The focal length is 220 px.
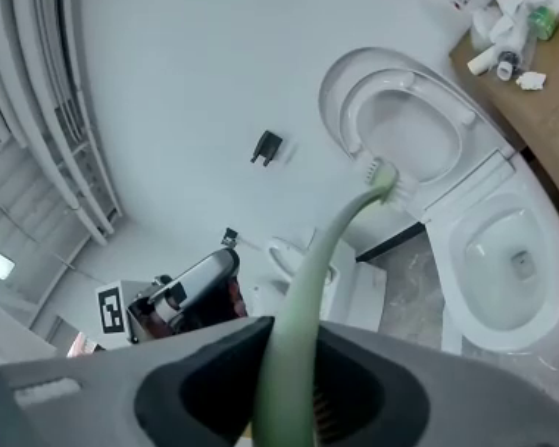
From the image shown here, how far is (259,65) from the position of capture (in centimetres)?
83.1

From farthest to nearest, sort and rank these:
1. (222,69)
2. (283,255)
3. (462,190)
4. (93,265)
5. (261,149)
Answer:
1. (93,265)
2. (283,255)
3. (261,149)
4. (222,69)
5. (462,190)

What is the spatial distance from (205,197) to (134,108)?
0.84 metres

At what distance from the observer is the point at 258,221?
5.749 feet

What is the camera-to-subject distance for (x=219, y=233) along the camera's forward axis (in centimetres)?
211.6

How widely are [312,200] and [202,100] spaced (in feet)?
2.85

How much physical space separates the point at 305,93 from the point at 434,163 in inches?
23.74

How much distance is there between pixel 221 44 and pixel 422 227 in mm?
1500

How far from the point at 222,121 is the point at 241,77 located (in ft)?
0.94

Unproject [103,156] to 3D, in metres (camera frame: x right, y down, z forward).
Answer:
(-1.720, -0.633, 1.790)

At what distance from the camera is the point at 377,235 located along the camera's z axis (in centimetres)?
148.4

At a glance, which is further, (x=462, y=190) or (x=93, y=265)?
(x=93, y=265)

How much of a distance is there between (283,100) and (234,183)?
27.43 inches

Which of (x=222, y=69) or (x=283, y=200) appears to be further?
(x=283, y=200)

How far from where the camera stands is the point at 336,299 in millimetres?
1184

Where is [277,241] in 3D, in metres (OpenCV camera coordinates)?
(-0.013, 0.109, 1.307)

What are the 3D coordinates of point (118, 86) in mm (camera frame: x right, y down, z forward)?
(-1047, -874, 1104)

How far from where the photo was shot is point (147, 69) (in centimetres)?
97.4

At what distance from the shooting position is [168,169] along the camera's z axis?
1.61 m

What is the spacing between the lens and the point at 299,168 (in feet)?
4.00

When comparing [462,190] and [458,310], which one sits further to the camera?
[462,190]

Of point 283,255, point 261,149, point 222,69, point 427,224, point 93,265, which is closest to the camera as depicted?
point 427,224

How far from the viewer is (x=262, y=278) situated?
7.854ft
